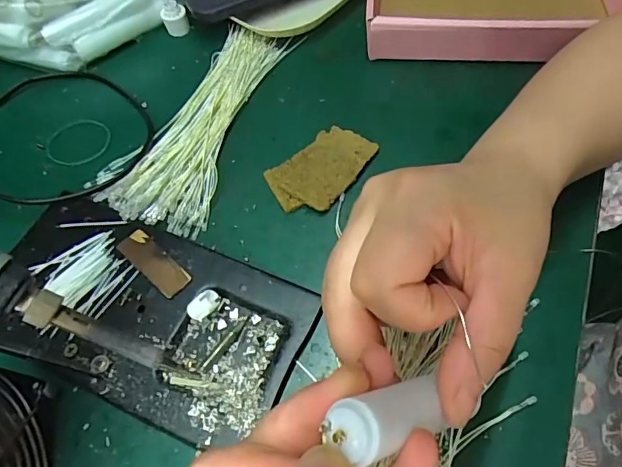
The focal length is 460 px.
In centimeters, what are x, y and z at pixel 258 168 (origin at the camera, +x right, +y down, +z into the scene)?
(-3.8, -4.8, 34.2)

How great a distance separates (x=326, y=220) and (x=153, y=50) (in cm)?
23.8

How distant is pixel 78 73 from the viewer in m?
0.400

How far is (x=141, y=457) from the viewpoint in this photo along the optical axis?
0.851 ft

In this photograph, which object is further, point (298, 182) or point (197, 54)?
point (197, 54)

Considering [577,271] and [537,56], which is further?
[537,56]

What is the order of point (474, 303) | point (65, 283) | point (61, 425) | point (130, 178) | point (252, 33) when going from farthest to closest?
point (252, 33)
point (130, 178)
point (65, 283)
point (61, 425)
point (474, 303)

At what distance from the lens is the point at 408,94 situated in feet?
1.167

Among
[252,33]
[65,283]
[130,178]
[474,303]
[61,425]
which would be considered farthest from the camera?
[252,33]

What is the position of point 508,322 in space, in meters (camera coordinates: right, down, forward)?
(0.067, 0.030, 0.153)

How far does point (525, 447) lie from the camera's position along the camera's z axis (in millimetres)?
238

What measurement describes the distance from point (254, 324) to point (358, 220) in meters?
0.132

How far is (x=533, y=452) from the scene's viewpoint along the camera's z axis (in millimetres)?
237

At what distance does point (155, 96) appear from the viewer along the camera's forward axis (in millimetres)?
384

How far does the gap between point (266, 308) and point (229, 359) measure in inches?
1.39

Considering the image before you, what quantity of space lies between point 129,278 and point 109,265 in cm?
1.6

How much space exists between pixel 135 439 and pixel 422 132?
271mm

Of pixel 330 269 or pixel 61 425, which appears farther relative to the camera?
pixel 61 425

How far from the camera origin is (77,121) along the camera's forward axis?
37.7 centimetres

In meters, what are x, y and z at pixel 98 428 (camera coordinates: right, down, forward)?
(-0.118, 0.108, 0.268)

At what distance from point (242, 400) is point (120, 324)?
88 millimetres

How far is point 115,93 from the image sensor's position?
0.387m

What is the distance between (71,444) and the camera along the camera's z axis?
0.871ft
